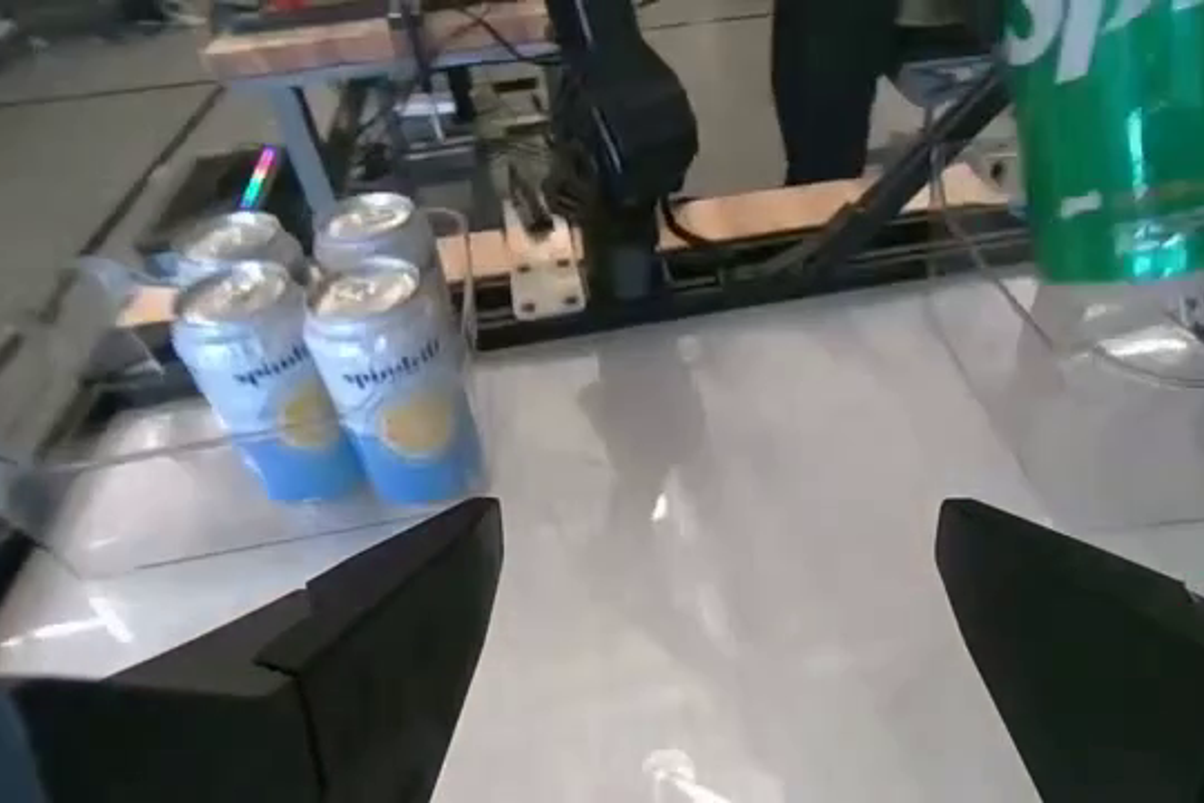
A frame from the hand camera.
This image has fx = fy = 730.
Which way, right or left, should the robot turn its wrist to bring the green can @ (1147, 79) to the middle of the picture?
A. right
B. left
A
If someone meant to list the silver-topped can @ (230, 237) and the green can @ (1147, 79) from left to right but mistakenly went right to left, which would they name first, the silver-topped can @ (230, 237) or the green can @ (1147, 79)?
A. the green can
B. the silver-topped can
A
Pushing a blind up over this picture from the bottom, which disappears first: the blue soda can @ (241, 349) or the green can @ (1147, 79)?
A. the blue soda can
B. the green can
A
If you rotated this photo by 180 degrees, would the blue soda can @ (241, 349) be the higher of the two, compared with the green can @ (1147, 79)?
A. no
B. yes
B
